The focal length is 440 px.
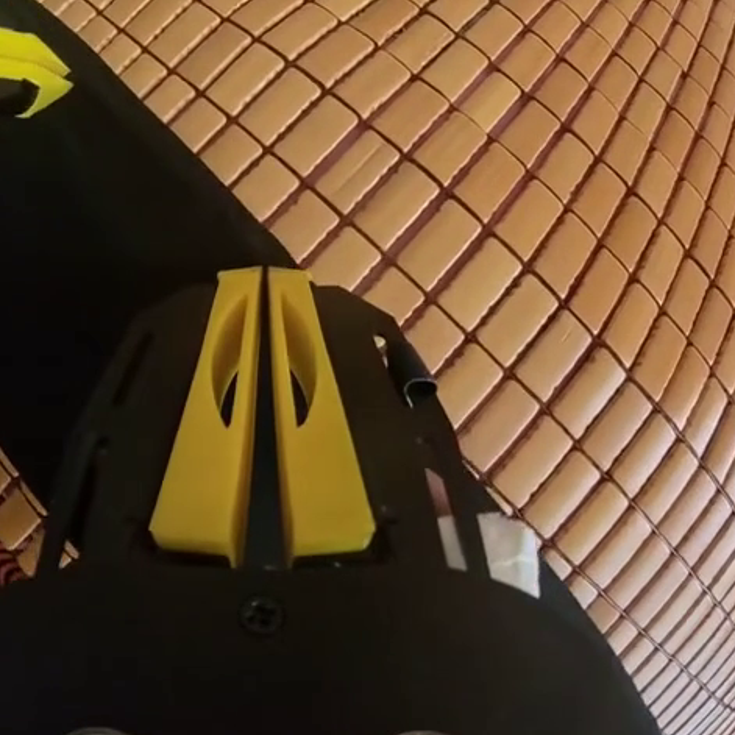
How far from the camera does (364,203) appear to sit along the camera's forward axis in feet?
0.560

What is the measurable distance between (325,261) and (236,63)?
104 millimetres

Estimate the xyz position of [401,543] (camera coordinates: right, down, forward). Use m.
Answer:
(0.006, 0.027, 0.066)

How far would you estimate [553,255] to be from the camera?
0.597 ft

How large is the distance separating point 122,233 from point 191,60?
92 millimetres

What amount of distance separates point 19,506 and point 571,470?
24.9cm

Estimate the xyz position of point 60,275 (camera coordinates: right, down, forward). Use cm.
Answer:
(-13.3, -3.5, 15.5)

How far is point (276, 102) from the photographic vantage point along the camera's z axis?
0.163 metres

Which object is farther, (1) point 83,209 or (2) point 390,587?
(1) point 83,209

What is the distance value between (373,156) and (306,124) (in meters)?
0.033

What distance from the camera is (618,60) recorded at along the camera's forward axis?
7.54 inches

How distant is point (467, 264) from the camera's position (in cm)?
17.7

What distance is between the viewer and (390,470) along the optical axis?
7.4 centimetres

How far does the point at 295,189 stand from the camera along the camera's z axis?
0.167m

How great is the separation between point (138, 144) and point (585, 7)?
26.5 cm

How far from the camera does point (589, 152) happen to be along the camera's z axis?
187 millimetres

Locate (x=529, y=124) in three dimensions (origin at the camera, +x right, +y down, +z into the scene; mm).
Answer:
(82, -108, 181)

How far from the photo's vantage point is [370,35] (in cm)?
16.8

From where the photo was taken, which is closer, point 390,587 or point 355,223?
point 390,587

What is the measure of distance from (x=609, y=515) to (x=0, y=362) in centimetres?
28.8
